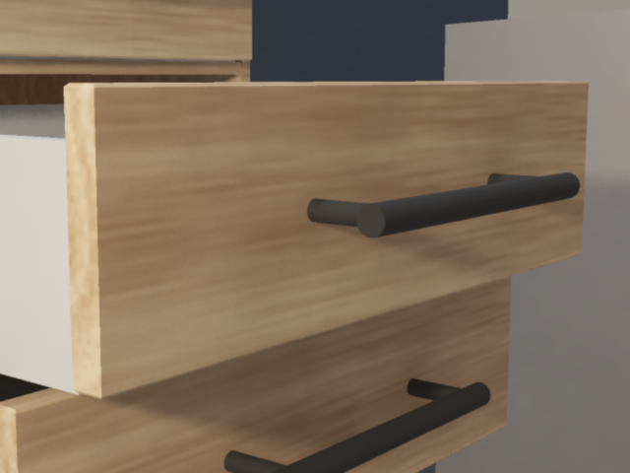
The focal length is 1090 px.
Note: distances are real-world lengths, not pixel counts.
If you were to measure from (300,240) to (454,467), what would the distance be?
0.937m

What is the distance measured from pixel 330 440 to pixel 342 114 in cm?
15.0

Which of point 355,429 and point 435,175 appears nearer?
point 435,175

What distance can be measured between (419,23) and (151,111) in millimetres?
5444

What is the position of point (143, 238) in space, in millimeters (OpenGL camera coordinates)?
(-48, -1, -306)

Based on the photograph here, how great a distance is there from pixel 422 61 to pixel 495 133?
5.288 meters

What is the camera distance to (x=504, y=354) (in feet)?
1.877

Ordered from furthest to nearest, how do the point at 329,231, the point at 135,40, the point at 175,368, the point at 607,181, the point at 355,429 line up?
the point at 607,181
the point at 135,40
the point at 355,429
the point at 329,231
the point at 175,368

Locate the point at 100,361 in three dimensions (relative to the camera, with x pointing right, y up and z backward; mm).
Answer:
(-58, -34, -298)

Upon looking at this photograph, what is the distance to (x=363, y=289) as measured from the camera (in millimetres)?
395

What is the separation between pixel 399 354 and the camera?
1.608ft

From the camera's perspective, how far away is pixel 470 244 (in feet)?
1.489

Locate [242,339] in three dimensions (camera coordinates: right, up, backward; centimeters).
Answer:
(-2.3, -3.2, -34.4)

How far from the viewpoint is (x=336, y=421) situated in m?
0.456

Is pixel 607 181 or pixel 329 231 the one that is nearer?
pixel 329 231

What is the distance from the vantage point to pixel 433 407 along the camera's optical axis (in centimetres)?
45.5

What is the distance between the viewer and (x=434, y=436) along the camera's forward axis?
20.56 inches

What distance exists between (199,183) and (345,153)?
7.3 cm

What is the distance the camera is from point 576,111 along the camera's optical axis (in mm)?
524

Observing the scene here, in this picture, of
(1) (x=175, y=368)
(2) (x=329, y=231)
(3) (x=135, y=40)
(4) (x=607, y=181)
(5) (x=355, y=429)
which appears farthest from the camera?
(4) (x=607, y=181)

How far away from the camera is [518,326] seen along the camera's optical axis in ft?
3.613

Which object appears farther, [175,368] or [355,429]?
[355,429]

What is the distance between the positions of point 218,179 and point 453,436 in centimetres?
25.7
